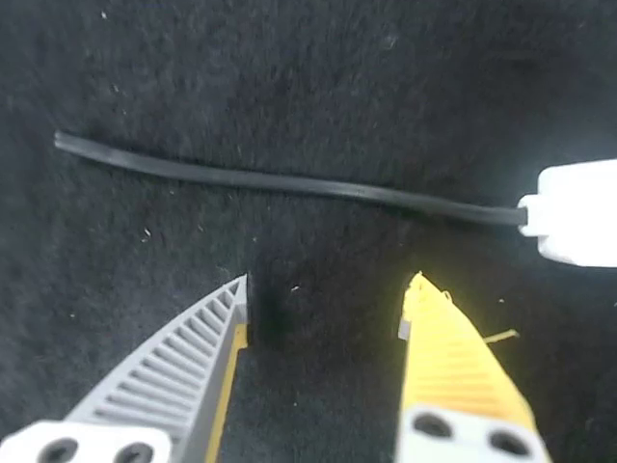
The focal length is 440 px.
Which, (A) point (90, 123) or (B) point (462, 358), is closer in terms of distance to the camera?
(B) point (462, 358)

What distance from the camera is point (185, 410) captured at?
0.08 metres

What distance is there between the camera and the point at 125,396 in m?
0.08

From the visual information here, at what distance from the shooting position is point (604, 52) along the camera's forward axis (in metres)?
0.13

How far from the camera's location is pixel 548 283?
0.14 metres

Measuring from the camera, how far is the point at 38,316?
0.13 m

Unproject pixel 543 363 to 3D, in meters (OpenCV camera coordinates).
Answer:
(0.076, 0.043, 0.136)

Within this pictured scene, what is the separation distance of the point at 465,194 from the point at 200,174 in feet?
0.26

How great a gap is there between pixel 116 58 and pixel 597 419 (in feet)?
0.60

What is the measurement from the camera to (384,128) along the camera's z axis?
130 mm

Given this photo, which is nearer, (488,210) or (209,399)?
(209,399)

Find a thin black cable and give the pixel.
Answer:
(290, 184)

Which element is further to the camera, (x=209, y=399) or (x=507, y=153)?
(x=507, y=153)

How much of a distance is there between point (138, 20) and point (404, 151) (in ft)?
0.28

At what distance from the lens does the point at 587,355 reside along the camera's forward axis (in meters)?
0.14

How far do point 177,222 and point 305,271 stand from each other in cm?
4.0

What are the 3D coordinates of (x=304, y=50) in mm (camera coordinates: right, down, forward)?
(2, -50, 127)

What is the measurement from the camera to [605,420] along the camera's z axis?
138 mm
